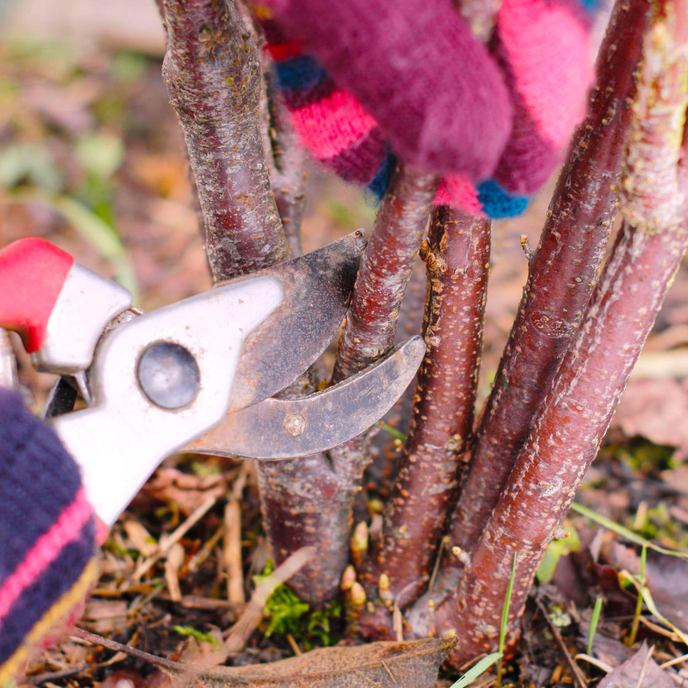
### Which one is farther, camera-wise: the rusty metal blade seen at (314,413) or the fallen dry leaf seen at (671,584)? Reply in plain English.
Of the rusty metal blade seen at (314,413) and the fallen dry leaf seen at (671,584), the more remote from the camera is the fallen dry leaf.

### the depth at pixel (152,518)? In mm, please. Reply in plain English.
Seen from the camera, pixel (152,518) lies at a depth of 327 millimetres.

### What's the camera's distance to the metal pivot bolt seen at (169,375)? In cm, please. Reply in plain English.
The estimated depth of the metal pivot bolt seen at (169,375) from the camera is 21.1 centimetres.

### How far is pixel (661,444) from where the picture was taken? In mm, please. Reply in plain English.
The distance from the camera to pixel (661,444) is 358 millimetres.

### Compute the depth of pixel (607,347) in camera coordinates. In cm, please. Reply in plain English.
Pixel (607,347) is at a depth of 21.0 centimetres.

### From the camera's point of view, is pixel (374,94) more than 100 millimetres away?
yes

